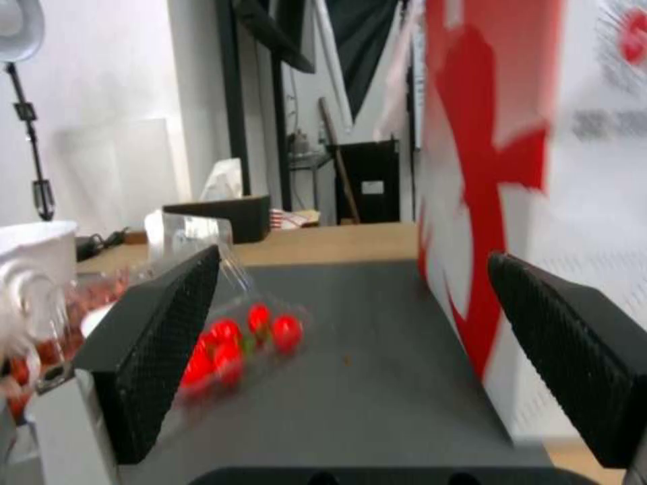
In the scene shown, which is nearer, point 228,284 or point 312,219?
point 228,284

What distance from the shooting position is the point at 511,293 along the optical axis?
0.11m

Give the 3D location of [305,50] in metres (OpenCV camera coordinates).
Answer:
(-0.077, -0.587, 1.333)

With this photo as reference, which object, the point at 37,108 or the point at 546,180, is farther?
the point at 37,108

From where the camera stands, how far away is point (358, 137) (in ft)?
9.00

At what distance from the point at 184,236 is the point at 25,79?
65.5cm

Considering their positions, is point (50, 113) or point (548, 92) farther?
point (50, 113)

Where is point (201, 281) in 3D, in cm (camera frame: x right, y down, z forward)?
(-3.9, 1.0, 10.4)

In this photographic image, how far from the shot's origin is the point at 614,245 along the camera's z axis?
0.20 m

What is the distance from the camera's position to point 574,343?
0.261ft

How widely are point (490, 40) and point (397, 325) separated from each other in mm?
233

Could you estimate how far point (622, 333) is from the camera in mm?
74

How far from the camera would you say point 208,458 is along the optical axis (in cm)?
24.0

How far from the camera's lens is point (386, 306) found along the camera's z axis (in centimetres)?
41.6

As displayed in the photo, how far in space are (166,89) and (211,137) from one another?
0.17 m

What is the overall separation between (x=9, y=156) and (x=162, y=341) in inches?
46.42

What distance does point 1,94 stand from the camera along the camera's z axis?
2.816 ft

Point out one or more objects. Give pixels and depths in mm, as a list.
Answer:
- red-and-white takeout bag (538, 202): 188 mm
